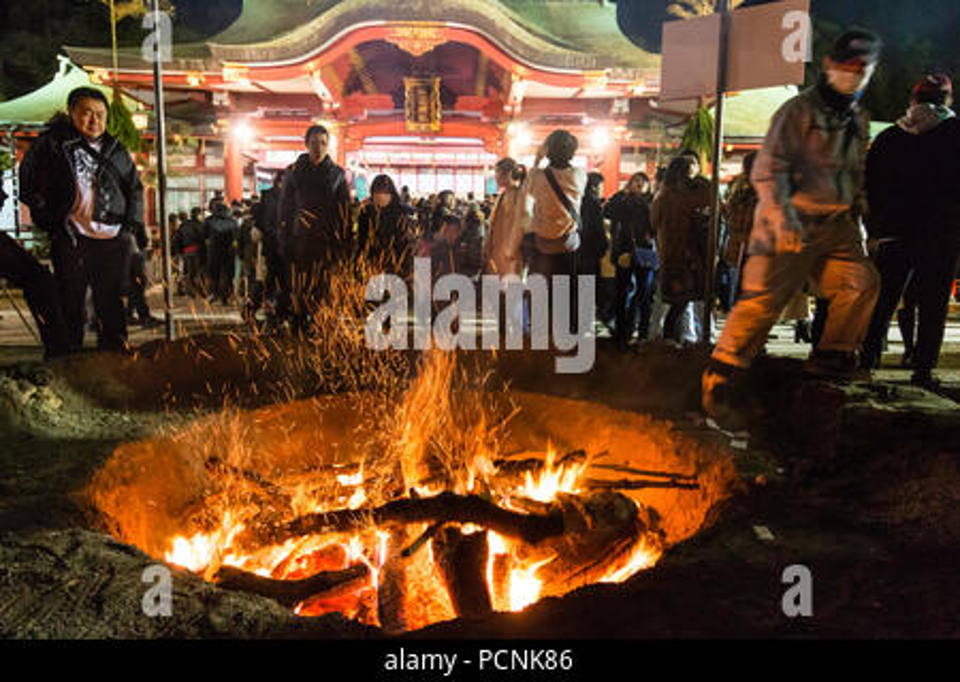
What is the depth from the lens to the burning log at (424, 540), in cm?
308.1
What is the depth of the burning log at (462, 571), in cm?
293.2
